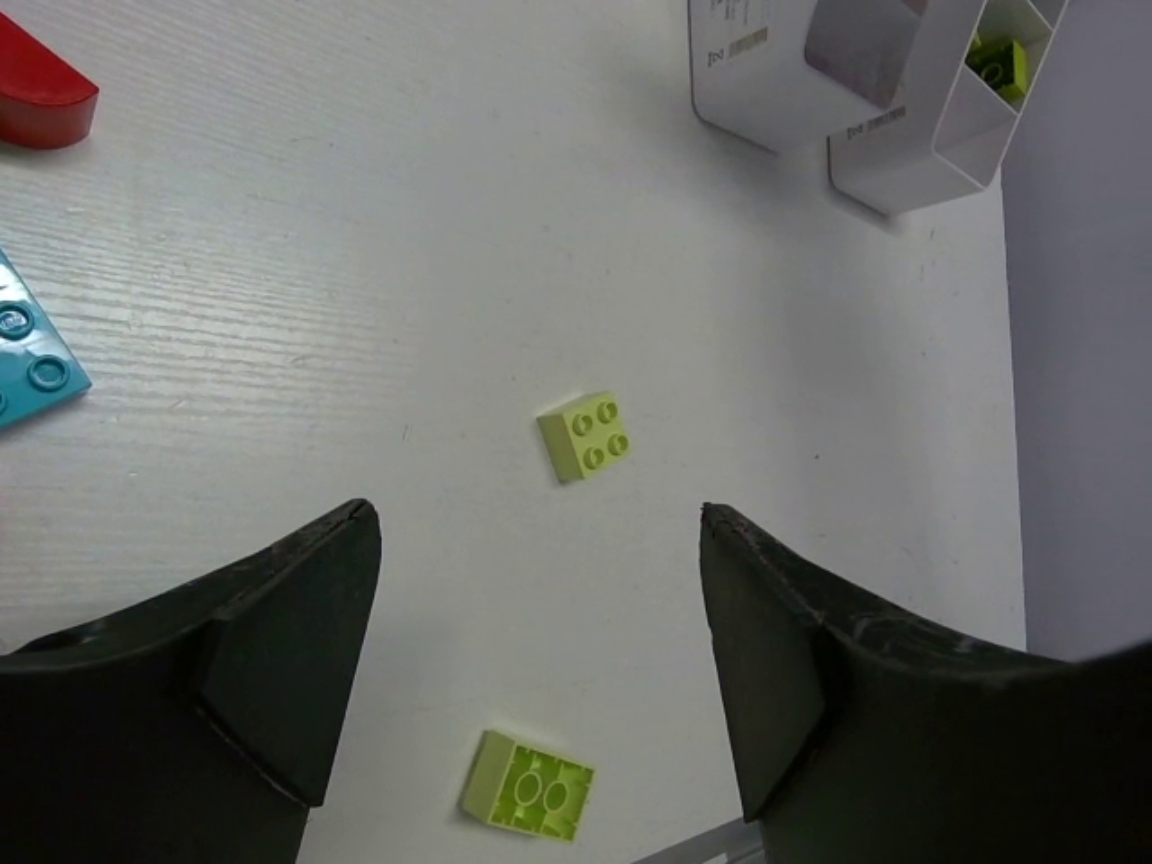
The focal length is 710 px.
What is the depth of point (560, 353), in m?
0.334
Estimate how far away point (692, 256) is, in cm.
39.7
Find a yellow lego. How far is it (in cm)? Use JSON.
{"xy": [585, 436], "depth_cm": 31.7}
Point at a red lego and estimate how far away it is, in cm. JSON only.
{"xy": [45, 98], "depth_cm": 18.9}
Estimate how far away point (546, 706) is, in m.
0.317
